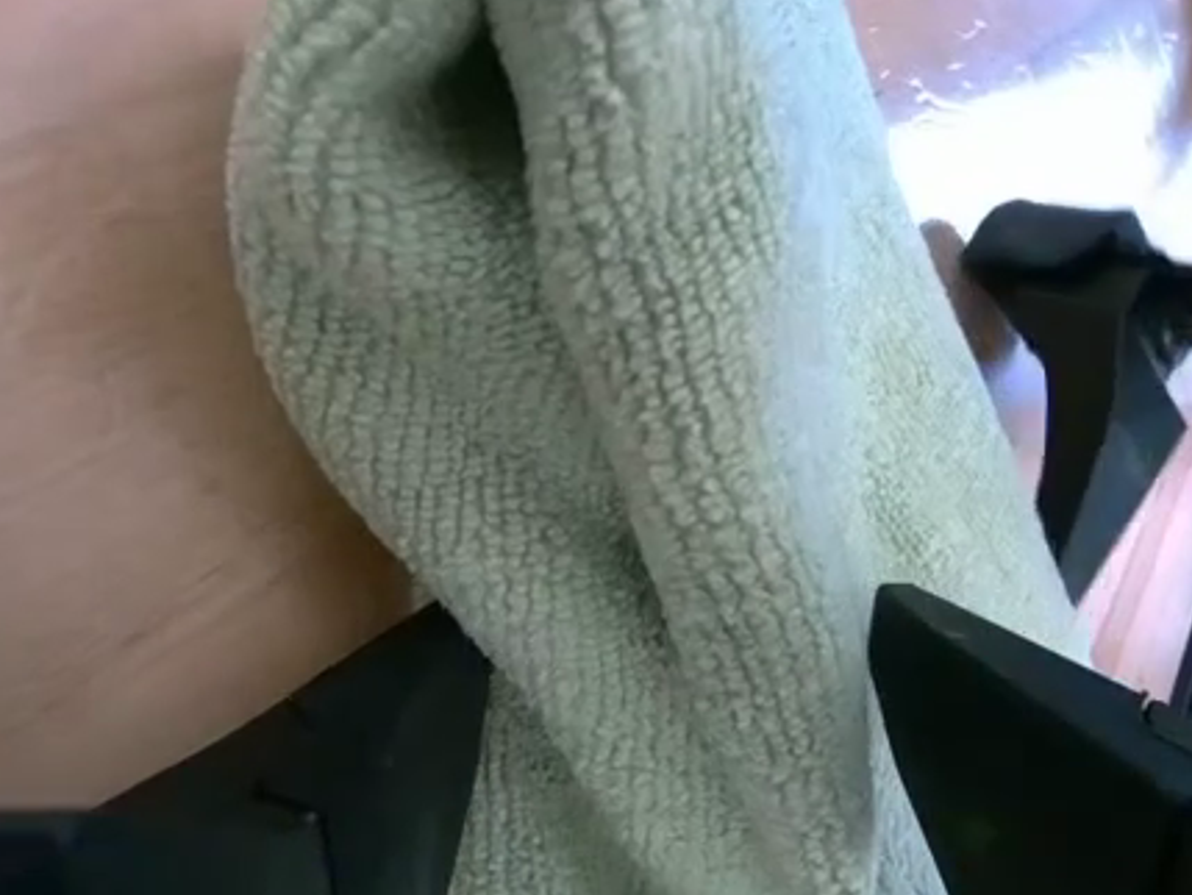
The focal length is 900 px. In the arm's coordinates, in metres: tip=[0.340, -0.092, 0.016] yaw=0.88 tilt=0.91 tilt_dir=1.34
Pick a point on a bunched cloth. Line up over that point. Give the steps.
Bunched cloth: pixel (634, 496)
Spot straight below the gripper: (668, 631)
Error right in the picture ≈ -0.020 m
Error up in the picture ≈ 0.017 m
Picture right, in the arm's axes = (cos(yaw), sin(yaw)) = (cos(0.88), sin(0.88)) = (0.637, 0.771)
Picture up, in the arm's axes = (-sin(yaw), cos(yaw)) = (-0.771, 0.637)
Move = error right × picture right + error up × picture up = -0.020 × (0.637, 0.771) + 0.017 × (-0.771, 0.637) = (-0.026, -0.005) m
Target = tip + move = (0.340, -0.092) + (-0.026, -0.005) = (0.314, -0.097) m
Length of the move = √((-0.026)² + (-0.005)²) = 0.026 m
Lined up to begin with (within 0.02 m)? 0.026 ≥ 0.02, so no
